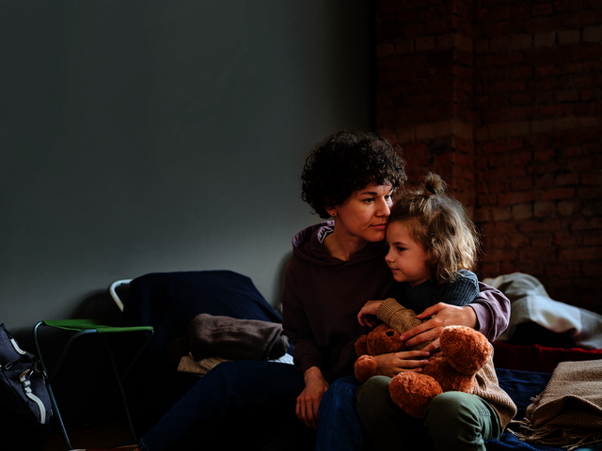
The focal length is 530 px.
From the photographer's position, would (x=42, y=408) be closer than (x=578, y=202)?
Yes

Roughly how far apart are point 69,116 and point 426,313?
1908mm

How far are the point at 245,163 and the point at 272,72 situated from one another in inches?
25.3

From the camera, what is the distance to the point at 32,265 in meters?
2.31

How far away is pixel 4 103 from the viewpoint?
2.24 m

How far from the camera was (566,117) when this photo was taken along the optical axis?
3.59 metres

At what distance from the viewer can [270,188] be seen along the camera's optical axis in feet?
10.8

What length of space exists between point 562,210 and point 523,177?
338 mm

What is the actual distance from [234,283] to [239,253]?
0.45 meters

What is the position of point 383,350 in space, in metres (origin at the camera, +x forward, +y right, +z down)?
(1.36, 0.21, 0.32)

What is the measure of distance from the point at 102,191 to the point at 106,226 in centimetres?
17

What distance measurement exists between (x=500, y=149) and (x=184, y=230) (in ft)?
7.51

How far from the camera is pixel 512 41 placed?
3.70m

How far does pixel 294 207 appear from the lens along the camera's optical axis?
3463 mm

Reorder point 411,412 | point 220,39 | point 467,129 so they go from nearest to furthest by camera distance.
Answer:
1. point 411,412
2. point 220,39
3. point 467,129

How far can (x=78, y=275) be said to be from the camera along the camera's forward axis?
2.45 m

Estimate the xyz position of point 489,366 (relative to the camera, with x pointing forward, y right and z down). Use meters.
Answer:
(1.36, 0.48, 0.36)

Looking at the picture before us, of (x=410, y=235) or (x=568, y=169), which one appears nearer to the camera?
(x=410, y=235)

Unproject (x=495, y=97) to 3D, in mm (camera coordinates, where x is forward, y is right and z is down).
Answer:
(3748, 1374, -908)

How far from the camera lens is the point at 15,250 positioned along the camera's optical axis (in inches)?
89.0

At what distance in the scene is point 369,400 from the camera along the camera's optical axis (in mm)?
1209

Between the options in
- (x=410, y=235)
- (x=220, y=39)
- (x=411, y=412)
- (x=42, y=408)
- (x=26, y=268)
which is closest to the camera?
(x=411, y=412)

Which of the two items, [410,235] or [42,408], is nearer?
[410,235]
